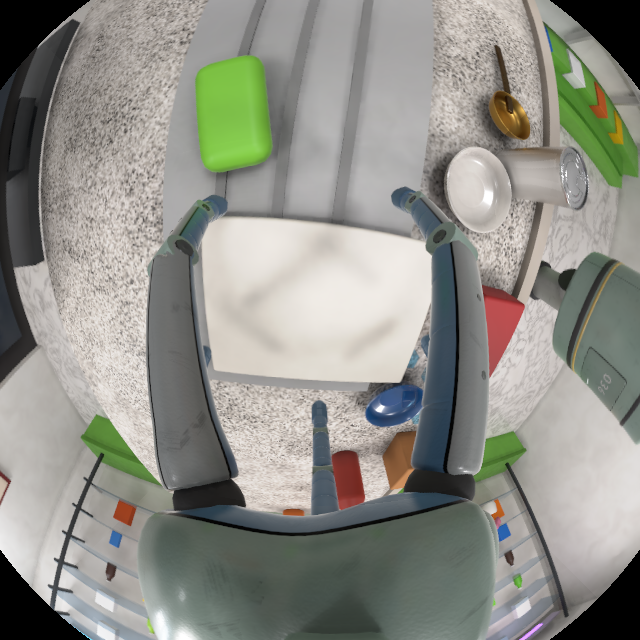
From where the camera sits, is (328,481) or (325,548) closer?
(325,548)

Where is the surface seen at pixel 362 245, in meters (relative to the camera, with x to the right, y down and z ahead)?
(0.038, -0.067, 0.206)

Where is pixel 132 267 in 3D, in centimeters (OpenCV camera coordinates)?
(-24.6, -6.9, 23.8)

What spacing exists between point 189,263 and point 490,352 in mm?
346

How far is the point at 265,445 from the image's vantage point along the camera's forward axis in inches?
16.54

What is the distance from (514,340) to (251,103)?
2288 mm

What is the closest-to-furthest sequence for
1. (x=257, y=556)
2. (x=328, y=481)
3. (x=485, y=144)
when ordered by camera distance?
(x=257, y=556)
(x=328, y=481)
(x=485, y=144)

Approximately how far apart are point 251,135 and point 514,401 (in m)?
3.229

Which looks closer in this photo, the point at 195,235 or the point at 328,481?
the point at 195,235

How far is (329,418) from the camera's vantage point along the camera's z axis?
0.383 meters

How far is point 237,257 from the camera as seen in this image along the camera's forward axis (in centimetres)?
20.4

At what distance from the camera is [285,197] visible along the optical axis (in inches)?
7.53

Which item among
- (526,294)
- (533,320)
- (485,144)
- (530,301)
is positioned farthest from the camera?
(533,320)

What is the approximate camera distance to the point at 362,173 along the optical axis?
0.601ft

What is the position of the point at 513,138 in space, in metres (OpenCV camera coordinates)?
(0.237, -0.222, 0.158)

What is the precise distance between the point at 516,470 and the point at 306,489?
3.890m

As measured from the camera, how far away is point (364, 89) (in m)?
0.141

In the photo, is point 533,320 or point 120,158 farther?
point 533,320

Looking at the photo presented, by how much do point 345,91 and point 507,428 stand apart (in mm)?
3848

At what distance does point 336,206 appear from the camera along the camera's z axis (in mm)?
195

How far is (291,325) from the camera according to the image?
0.241m

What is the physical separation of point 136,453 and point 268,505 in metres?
0.463

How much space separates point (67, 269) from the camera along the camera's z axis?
0.221m
